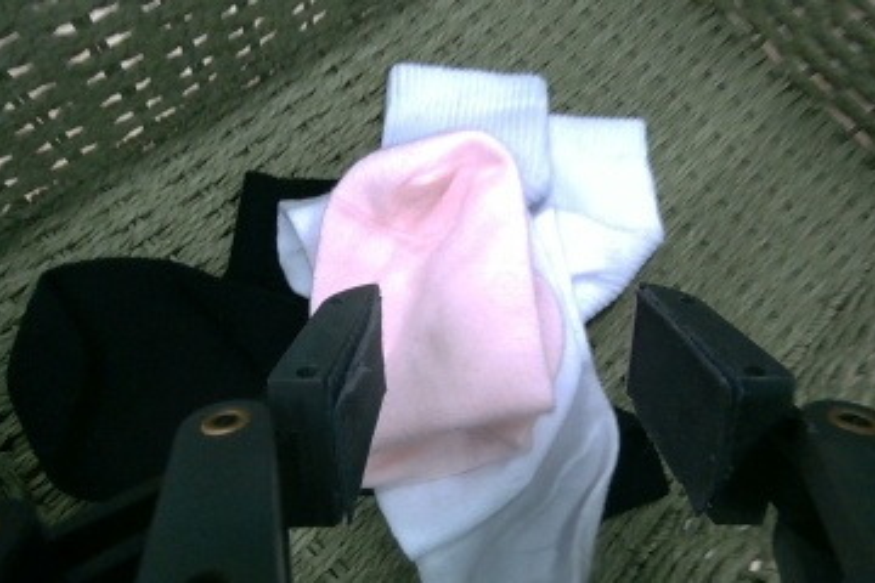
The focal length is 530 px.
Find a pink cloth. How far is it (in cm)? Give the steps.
Position in the image: (426, 217)
Endpoints: (387, 148), (482, 464)
Span in pixels = √((482 - 387)² + (464 - 148)²) = 330 px
Real span ≈ 10.3 cm
Distance = focal length · real span / span in pixels = 530 · 10.3 / 330 = 16.5 cm
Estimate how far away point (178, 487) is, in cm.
5.7
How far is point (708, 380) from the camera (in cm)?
7.4
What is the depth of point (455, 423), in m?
0.135
